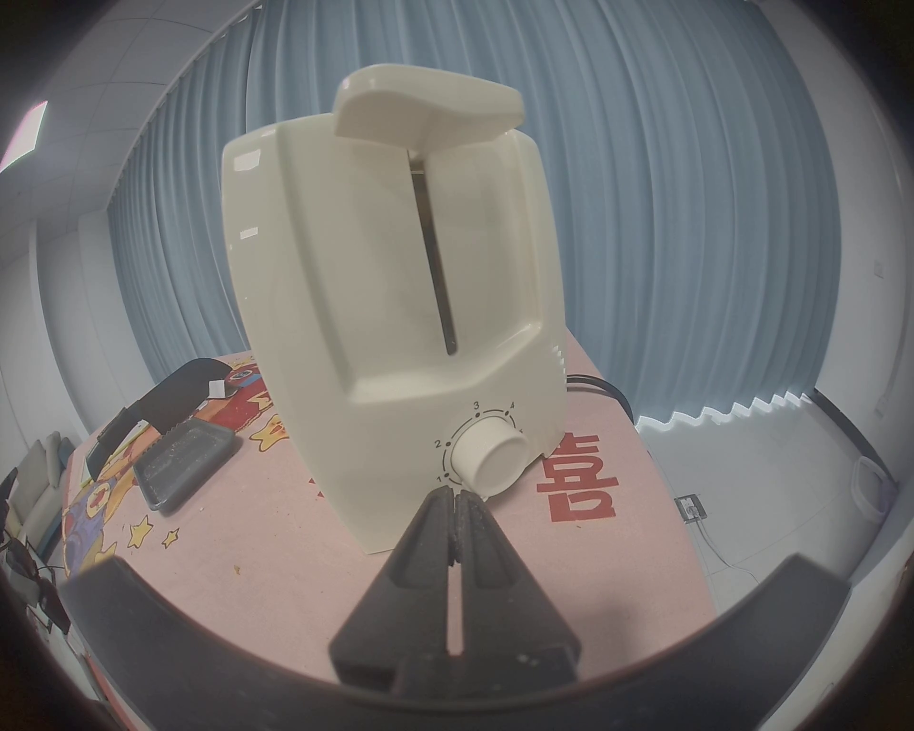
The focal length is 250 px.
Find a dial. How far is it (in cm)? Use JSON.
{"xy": [486, 454], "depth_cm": 8.1}
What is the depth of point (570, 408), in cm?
16.4
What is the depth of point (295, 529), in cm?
10.4
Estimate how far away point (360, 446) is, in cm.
7.3
